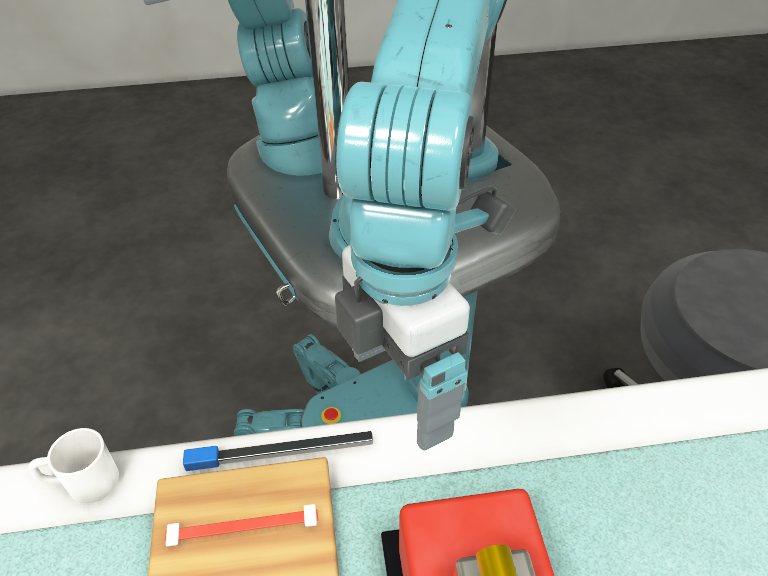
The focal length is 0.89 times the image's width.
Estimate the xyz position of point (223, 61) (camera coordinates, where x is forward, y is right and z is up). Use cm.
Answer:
(331.5, -77.4, 109.2)

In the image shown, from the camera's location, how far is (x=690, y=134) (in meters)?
2.96

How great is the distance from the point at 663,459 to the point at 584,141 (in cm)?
218.4

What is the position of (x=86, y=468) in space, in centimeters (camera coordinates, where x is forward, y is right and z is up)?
(92.2, -39.9, -24.2)

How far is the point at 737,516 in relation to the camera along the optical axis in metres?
0.93

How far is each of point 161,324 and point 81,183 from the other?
3.005ft

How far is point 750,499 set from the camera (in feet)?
3.09

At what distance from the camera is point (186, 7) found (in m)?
3.11

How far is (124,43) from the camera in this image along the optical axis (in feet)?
10.45

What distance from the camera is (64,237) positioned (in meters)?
2.54

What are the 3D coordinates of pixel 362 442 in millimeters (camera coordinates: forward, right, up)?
(1031, -32, -232)

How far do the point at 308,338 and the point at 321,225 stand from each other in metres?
0.84

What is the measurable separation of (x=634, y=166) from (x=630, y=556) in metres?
2.21

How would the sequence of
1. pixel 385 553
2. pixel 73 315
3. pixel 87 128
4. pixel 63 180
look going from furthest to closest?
pixel 87 128 > pixel 63 180 > pixel 73 315 > pixel 385 553

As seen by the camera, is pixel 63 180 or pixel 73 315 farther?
pixel 63 180

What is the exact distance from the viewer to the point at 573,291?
2.31 m

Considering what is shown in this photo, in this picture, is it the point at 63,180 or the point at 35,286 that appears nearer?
the point at 35,286

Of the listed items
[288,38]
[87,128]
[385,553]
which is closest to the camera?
[385,553]

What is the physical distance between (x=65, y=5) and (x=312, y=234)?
8.655ft

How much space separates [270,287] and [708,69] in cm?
246.6

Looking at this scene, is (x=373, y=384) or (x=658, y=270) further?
(x=658, y=270)

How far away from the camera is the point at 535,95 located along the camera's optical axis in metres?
3.21

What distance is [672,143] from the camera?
2.92m
